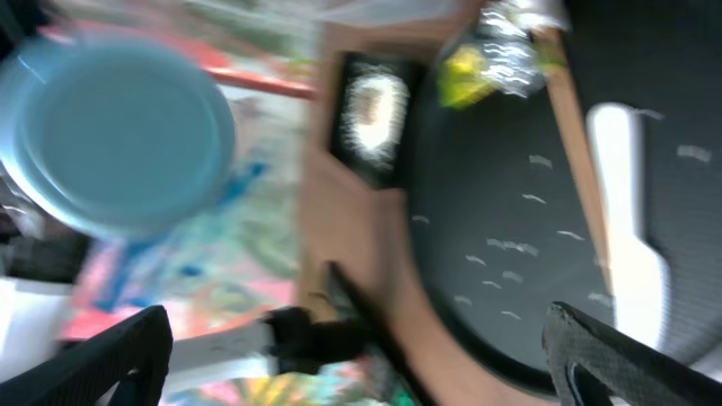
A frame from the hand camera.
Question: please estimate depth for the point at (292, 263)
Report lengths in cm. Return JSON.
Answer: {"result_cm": 113.8}

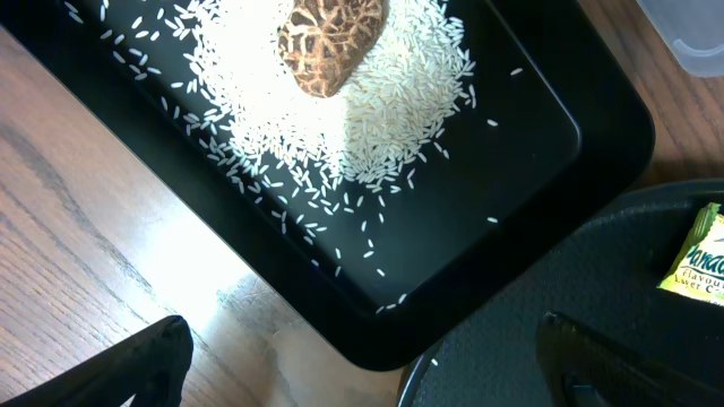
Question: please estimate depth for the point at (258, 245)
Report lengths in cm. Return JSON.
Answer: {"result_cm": 19.3}

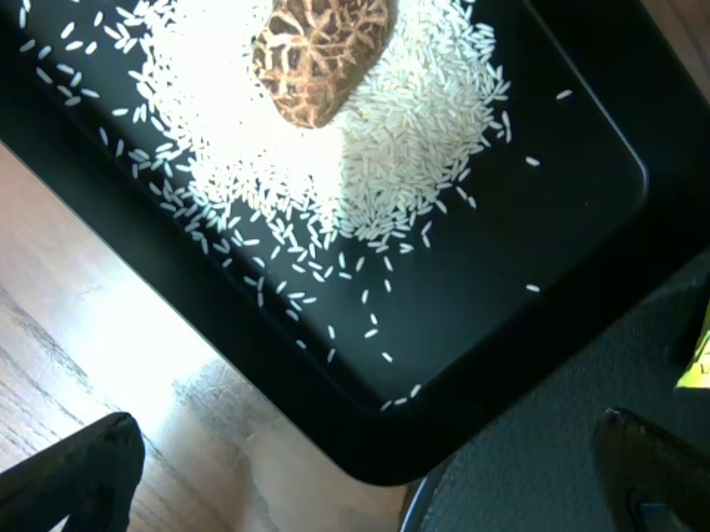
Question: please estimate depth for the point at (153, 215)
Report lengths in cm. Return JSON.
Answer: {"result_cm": 19.9}

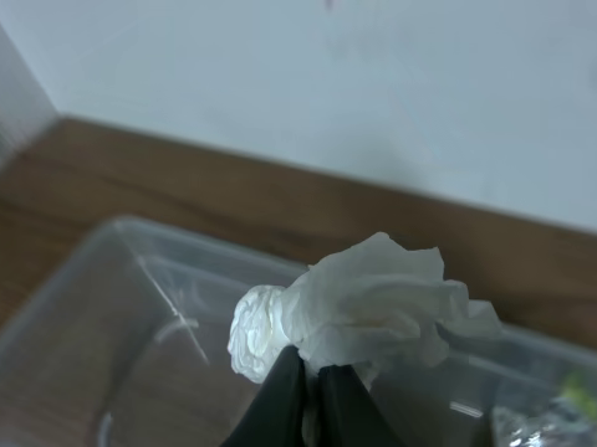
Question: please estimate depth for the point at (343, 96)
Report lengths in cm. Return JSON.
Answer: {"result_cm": 33.6}

